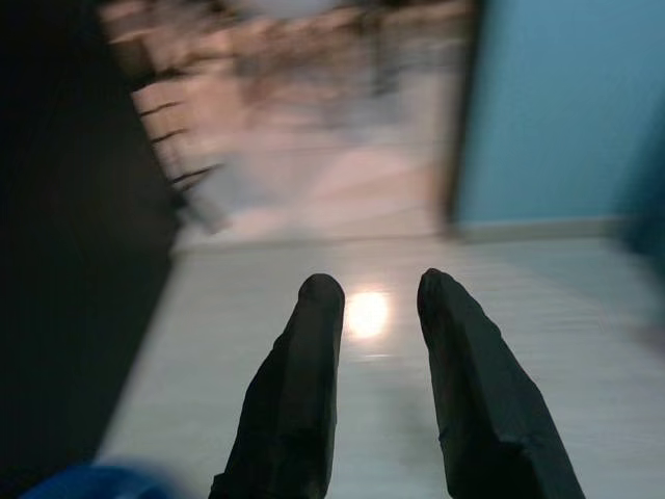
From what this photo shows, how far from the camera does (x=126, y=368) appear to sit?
89.4 cm

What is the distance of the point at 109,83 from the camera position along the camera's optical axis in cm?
87.2

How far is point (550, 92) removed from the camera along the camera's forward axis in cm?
87.1

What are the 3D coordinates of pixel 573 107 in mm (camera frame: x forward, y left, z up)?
(887, -498, 299)

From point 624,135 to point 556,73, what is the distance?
23.5cm

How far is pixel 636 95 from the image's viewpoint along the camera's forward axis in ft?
2.878

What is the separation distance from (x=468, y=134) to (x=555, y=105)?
18.6 cm

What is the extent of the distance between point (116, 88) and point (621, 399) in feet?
4.057

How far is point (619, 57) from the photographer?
82.8cm

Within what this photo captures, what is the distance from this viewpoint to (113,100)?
881 millimetres

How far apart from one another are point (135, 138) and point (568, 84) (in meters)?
0.941

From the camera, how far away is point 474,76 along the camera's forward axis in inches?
35.92

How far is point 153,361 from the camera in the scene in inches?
37.82

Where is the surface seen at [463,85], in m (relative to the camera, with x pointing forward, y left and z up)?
(0.962, -0.291, 0.373)

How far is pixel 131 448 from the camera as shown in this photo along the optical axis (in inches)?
32.59

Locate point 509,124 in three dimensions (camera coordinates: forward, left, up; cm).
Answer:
(95.0, -39.0, 28.2)

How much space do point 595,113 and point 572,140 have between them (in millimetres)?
75

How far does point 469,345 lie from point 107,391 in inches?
36.42
